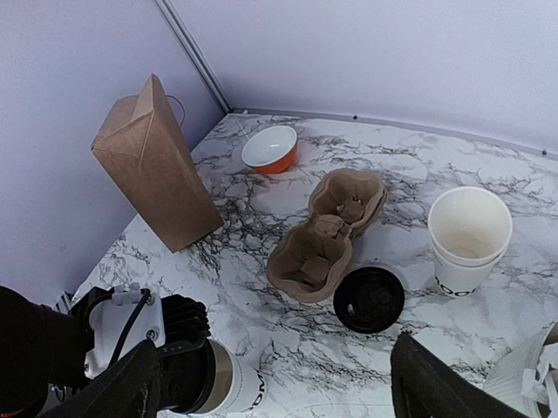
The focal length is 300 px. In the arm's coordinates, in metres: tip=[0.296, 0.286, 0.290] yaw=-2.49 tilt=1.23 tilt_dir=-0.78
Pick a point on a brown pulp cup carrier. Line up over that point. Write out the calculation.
Brown pulp cup carrier: pixel (309, 263)
Spot straight below the gripper: (365, 405)
Offset right in the picture ~ -0.050 m
Offset up in the picture ~ 0.204 m
Picture right, in the arm's axes = (cos(yaw), sin(yaw)) = (cos(-2.49), sin(-2.49)) = (-0.795, -0.606)
Picture up, in the arm's axes = (-sin(yaw), cos(yaw)) = (0.606, -0.795)
Move = offset right * picture right + offset up * picture up = -0.050 * (-0.795, -0.606) + 0.204 * (0.606, -0.795) = (0.163, -0.132) m
Target = tip + move = (0.296, 0.286) + (0.163, -0.132) = (0.459, 0.154) m
Distance to move = sqrt(0.163**2 + (-0.132)**2) = 0.210 m
Lined up before moving (within 0.02 m)? 0.210 >= 0.02, so no
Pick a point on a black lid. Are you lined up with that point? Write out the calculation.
Black lid: pixel (369, 300)
Spot straight below the gripper: (365, 405)
Offset right in the picture ~ 0.023 m
Offset up in the picture ~ 0.133 m
Picture right, in the arm's axes = (cos(yaw), sin(yaw)) = (cos(-2.49), sin(-2.49)) = (-0.795, -0.606)
Picture up, in the arm's axes = (-sin(yaw), cos(yaw)) = (0.606, -0.795)
Move = offset right * picture right + offset up * picture up = 0.023 * (-0.795, -0.606) + 0.133 * (0.606, -0.795) = (0.062, -0.120) m
Target = tip + move = (0.296, 0.286) + (0.062, -0.120) = (0.358, 0.166) m
Distance to move = sqrt(0.062**2 + (-0.120)**2) = 0.135 m
Lined up (within 0.02 m)? 0.135 >= 0.02, so no
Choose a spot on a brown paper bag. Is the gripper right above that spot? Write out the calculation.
Brown paper bag: pixel (140, 147)
Spot straight below the gripper: (365, 405)
Offset right in the picture ~ -0.238 m
Offset up in the picture ~ 0.330 m
Picture right, in the arm's axes = (cos(yaw), sin(yaw)) = (cos(-2.49), sin(-2.49)) = (-0.795, -0.606)
Picture up, in the arm's axes = (-sin(yaw), cos(yaw)) = (0.606, -0.795)
Move = offset right * picture right + offset up * picture up = -0.238 * (-0.795, -0.606) + 0.330 * (0.606, -0.795) = (0.389, -0.118) m
Target = tip + move = (0.296, 0.286) + (0.389, -0.118) = (0.685, 0.168) m
Distance to move = sqrt(0.389**2 + (-0.118)**2) = 0.407 m
Lined up (within 0.02 m)? 0.407 >= 0.02, so no
